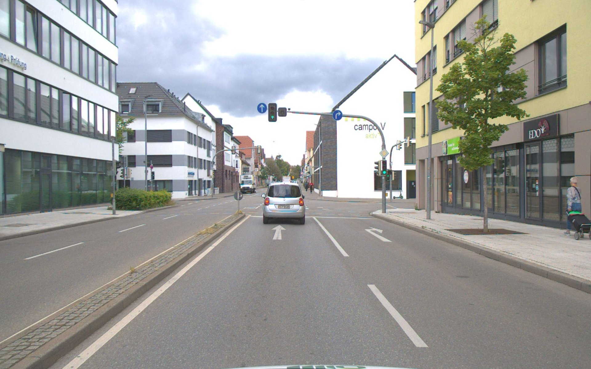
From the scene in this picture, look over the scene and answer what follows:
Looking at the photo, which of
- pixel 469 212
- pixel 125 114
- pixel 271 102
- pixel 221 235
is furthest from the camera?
pixel 125 114

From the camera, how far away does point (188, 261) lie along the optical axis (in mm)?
9462

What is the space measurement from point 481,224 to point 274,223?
24.6 feet

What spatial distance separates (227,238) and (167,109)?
4662 cm

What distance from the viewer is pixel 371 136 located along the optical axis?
192ft

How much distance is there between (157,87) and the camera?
61154 millimetres

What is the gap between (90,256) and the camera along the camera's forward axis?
10.7 m

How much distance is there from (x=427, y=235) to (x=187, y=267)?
30.0 feet

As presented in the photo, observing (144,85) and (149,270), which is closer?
(149,270)

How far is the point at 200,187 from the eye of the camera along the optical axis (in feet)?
220

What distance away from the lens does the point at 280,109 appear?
2896 cm

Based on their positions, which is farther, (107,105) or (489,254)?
(107,105)

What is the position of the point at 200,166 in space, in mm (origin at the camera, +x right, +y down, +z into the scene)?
(-13497, -1993, 67156)

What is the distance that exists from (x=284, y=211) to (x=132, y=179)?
141 ft

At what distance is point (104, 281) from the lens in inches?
303

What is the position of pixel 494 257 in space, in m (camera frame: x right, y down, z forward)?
(4.18, 1.55, 10.69)

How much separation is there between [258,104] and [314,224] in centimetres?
1193

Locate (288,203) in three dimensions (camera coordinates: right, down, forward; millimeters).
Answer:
(-458, 772, 18626)

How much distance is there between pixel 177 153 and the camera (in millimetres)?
57391

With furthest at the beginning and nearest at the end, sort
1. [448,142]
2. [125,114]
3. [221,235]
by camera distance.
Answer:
[125,114] → [448,142] → [221,235]

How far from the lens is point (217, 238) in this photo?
13.5 meters

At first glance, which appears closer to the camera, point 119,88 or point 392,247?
point 392,247

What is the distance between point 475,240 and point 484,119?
4.06m
